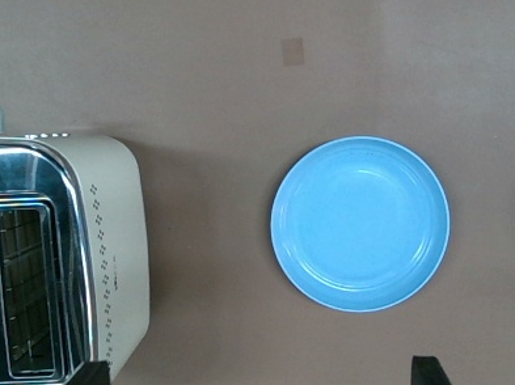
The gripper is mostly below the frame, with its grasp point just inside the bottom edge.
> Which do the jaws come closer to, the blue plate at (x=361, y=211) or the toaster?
The toaster.
